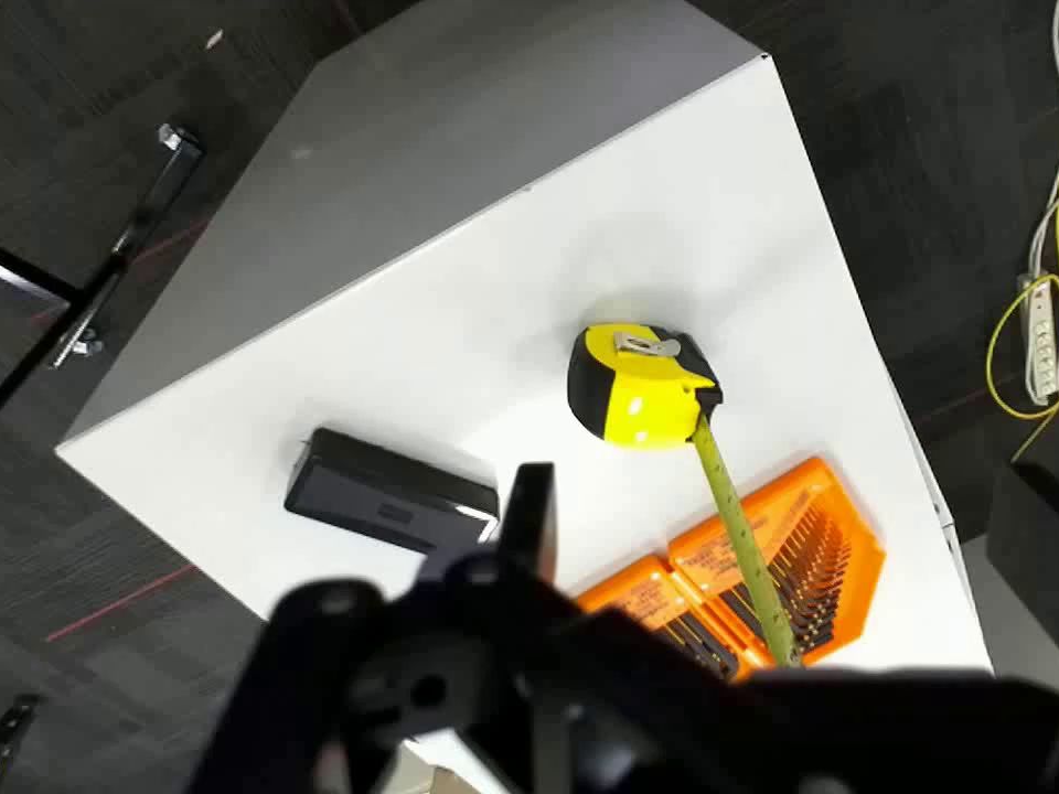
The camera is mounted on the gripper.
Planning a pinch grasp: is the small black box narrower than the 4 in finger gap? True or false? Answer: True.
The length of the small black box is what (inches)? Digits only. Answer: 4.7
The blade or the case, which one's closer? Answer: blade
